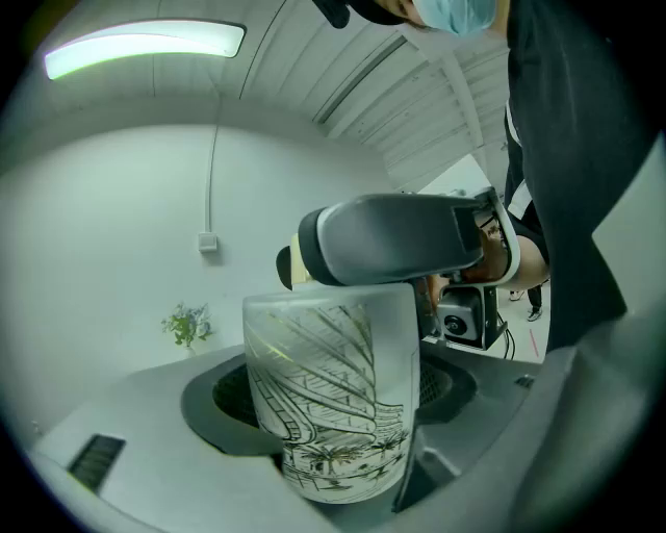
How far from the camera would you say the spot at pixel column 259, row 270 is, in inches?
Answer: 32.8
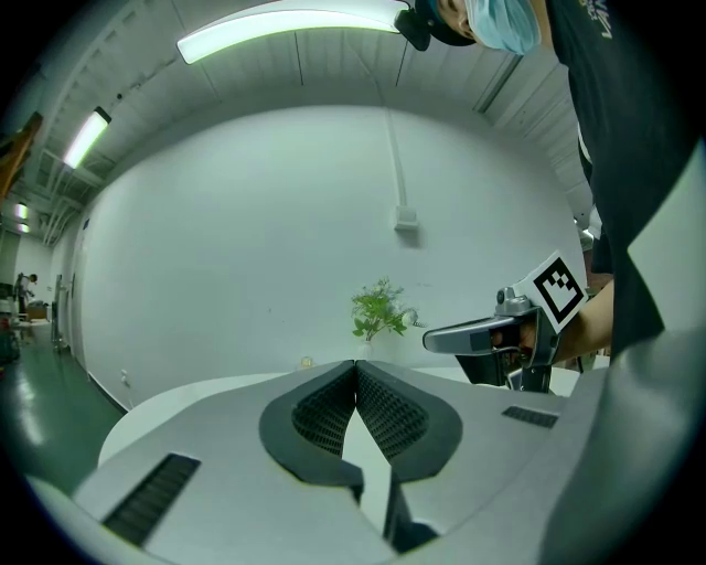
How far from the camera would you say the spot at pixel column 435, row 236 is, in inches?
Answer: 26.5
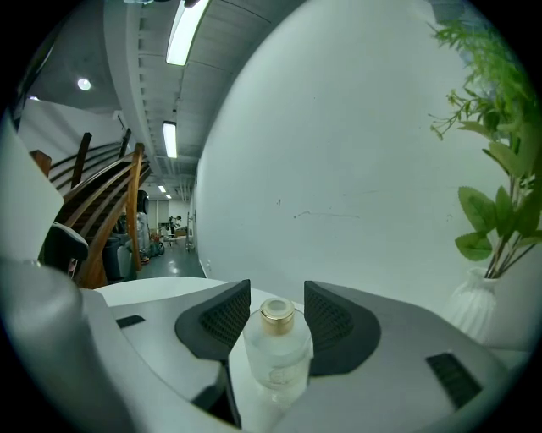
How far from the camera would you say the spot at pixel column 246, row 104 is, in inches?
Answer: 22.2
